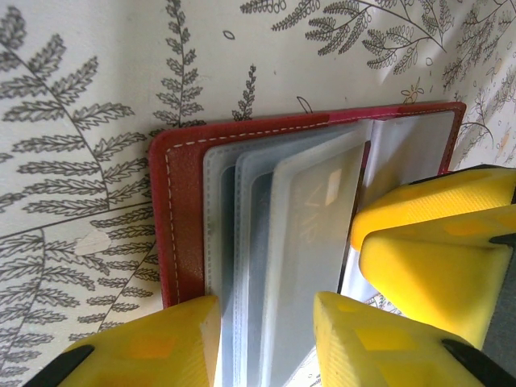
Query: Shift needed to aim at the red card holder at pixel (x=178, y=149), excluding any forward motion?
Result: 21 mm to the left; 50 mm up.
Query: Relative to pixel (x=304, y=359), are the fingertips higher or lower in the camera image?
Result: Higher.
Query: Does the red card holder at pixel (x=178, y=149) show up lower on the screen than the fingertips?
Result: No.
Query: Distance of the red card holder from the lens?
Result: About 72 mm.
